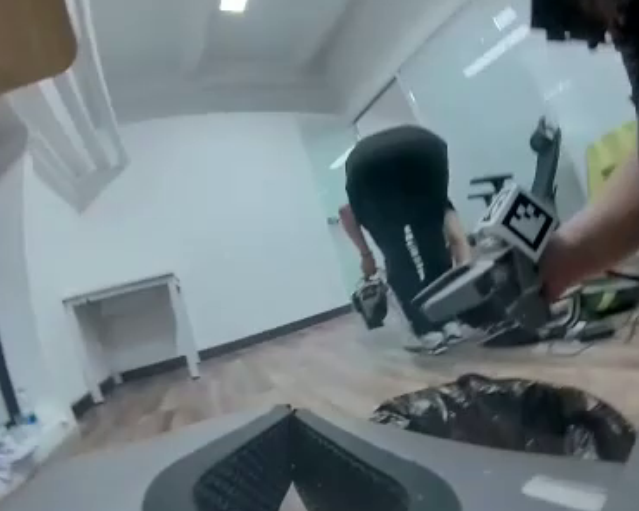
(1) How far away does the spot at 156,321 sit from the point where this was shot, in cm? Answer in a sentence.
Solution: From the lens, the spot at 156,321 is about 204.8 cm away.
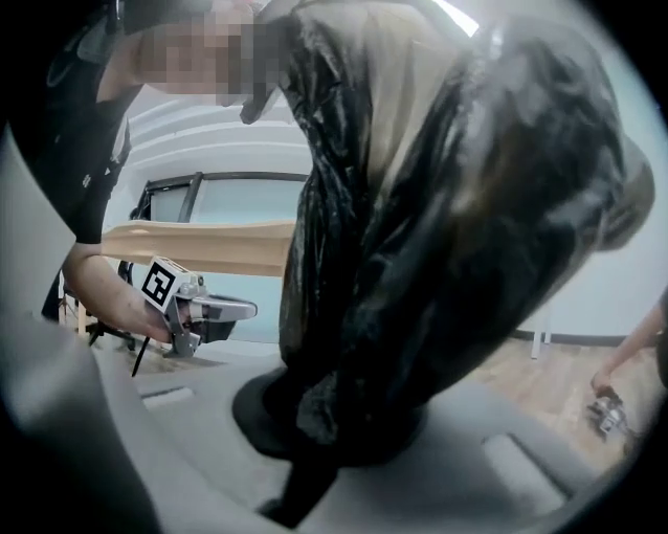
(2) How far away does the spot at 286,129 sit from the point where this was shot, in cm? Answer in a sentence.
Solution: From the lens, the spot at 286,129 is about 116.2 cm away.
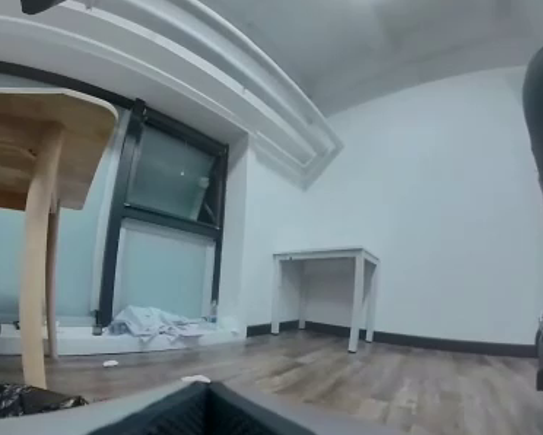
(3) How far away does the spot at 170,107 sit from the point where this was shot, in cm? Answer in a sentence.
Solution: From the lens, the spot at 170,107 is about 172.2 cm away.
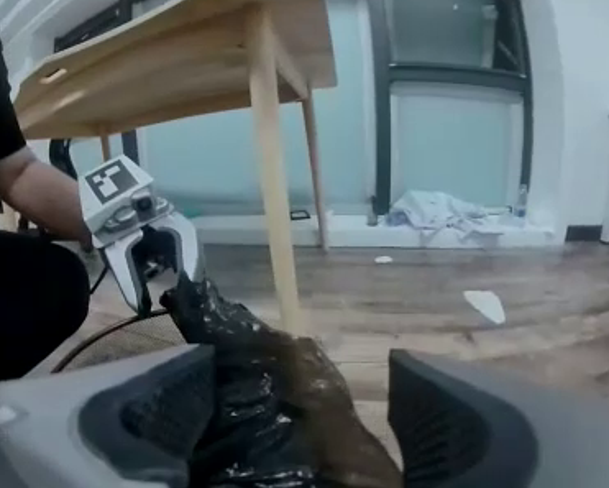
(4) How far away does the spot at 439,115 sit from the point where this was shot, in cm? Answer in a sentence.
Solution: From the lens, the spot at 439,115 is about 125.6 cm away.
